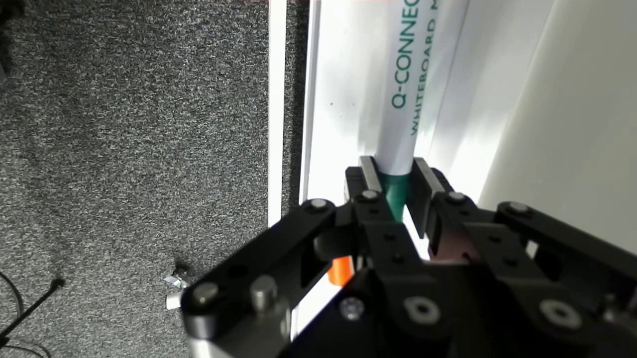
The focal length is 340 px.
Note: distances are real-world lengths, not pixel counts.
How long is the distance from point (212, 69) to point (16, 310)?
0.84 m

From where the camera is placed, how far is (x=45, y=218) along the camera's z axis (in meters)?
0.82

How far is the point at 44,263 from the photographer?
34.45 inches

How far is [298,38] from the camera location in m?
0.78

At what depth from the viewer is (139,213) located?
2.891ft

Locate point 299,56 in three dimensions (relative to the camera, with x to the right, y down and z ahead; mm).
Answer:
(-33, -287, 801)

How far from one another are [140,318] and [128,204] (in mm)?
425

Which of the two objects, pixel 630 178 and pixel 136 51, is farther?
pixel 136 51

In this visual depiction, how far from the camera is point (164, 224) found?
91.9cm

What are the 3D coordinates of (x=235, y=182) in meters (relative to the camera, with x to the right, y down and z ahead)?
(-0.209, 0.010, 0.918)

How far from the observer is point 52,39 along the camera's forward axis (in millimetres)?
651

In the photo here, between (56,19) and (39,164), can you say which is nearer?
(56,19)

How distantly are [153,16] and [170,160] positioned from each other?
12.67 inches

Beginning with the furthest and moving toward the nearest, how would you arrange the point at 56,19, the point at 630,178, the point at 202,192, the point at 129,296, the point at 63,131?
1. the point at 129,296
2. the point at 202,192
3. the point at 63,131
4. the point at 56,19
5. the point at 630,178

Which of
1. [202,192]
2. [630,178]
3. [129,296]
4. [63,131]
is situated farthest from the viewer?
[129,296]

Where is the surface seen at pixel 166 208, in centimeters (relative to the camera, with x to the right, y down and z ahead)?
(-38.5, 7.8, 89.6)

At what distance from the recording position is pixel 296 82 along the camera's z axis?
83.0 centimetres

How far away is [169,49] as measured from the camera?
0.72m

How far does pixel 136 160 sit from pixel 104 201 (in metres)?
0.14

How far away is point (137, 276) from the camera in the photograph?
975 mm

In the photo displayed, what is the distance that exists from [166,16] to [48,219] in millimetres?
562

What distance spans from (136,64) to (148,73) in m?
0.03
